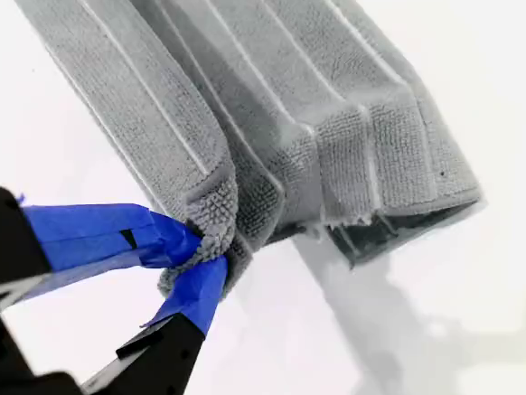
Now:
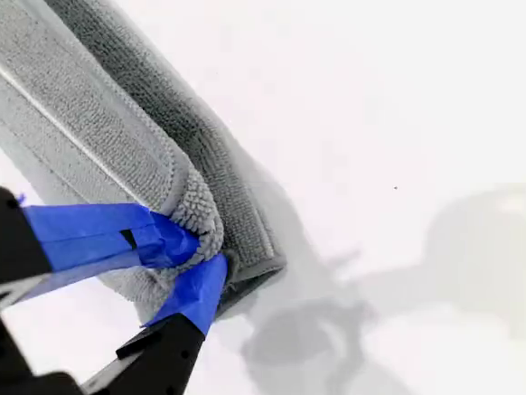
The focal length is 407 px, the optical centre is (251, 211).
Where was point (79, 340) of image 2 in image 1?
[246, 304]
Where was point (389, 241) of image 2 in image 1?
out of view
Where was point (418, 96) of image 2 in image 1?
out of view
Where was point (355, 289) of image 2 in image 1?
out of view
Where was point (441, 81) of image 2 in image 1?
out of view
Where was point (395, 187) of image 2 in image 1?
out of view
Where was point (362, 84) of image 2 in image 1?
out of view
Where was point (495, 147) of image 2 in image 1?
out of view
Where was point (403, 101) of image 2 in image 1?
out of view
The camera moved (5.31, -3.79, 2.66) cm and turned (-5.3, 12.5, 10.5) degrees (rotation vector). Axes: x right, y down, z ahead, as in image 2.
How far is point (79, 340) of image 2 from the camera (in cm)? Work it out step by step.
Same point in image 1: (246, 304)
Lens distortion: small
Corrected for the turn = (246, 304) rotated by (5.3, -12.5, -10.5) degrees = (171, 274)
Shift in x = 171 - 79 = 92 px
Pixels from centre = 171 - 251 = -80 px
Depth = (focal length * move right - pixels from centre * move ahead) / shift = (407 * 5.31 - (-80) * 2.66) / 92 = (2161.17 - (-212.8)) / 92 = 2373.97 / 92 = 25.8 cm
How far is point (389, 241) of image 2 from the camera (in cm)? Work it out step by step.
Same point in image 1: out of view, so can't triangulate
Depth ≈ 15.6 cm
